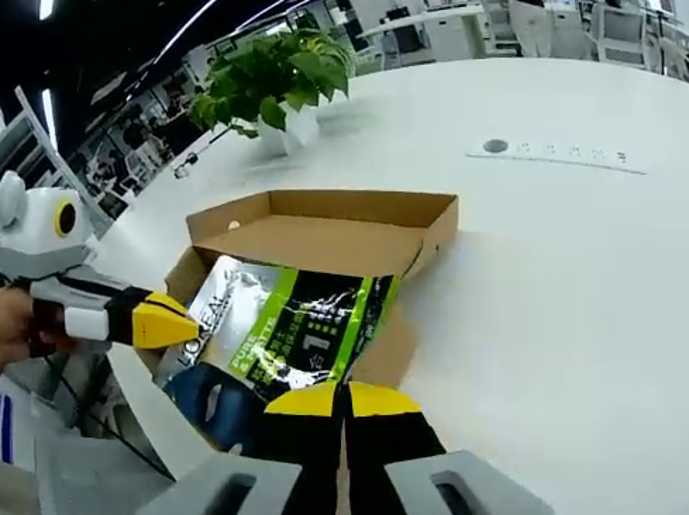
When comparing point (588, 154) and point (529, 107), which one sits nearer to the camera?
point (588, 154)

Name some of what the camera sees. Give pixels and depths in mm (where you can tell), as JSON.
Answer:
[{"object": "flat cable plate", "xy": [553, 152]}, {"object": "potted green plant", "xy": [271, 75], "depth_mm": 502}, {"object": "brown cardboard shoe box", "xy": [313, 232], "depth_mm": 345}, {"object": "blue wet-wipe pack", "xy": [217, 405], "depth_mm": 150}]

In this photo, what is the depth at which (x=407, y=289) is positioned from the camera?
297 millimetres

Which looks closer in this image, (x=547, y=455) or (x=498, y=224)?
(x=547, y=455)

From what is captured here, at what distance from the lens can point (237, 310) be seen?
18.4 centimetres

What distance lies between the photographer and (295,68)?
0.509 m

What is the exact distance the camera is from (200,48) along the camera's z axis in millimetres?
4623

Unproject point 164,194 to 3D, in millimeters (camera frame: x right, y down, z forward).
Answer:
(-718, -247, 1011)

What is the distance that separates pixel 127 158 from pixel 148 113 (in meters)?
1.483

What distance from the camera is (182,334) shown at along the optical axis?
0.172 metres

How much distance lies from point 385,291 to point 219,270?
0.131 meters

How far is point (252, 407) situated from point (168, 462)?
0.826 ft

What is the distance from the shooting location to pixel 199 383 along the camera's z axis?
159 mm

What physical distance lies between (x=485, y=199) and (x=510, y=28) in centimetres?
270.1

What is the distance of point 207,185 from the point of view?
79.3 centimetres

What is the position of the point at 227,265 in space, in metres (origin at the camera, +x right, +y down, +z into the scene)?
(-0.087, 0.006, 0.210)

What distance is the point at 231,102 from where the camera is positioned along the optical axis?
0.521m
